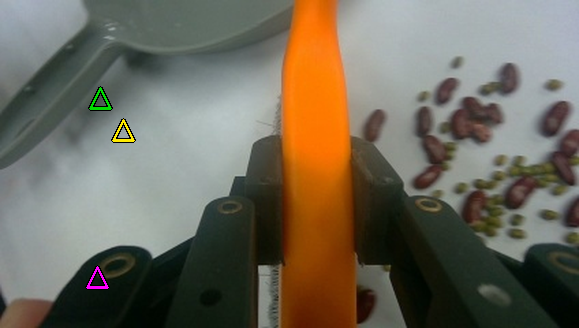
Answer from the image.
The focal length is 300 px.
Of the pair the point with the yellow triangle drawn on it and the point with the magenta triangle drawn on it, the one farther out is the point with the yellow triangle drawn on it.
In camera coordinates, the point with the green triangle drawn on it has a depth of 8 inches.
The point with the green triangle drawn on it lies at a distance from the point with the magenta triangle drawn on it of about 7 inches.
